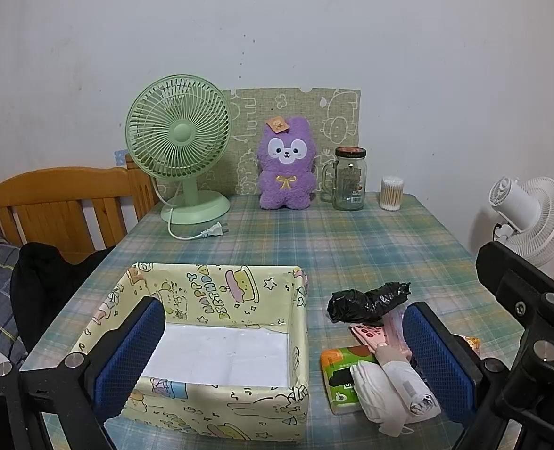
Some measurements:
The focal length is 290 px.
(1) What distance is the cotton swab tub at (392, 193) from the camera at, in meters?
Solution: 0.648 meters
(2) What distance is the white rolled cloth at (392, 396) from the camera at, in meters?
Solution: 0.198 meters
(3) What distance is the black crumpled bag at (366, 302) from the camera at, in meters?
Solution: 0.332 meters
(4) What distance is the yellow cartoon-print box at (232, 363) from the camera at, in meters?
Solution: 0.289 meters
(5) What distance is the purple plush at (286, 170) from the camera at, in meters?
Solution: 0.652 meters
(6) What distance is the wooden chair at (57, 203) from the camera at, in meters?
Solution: 0.774 meters
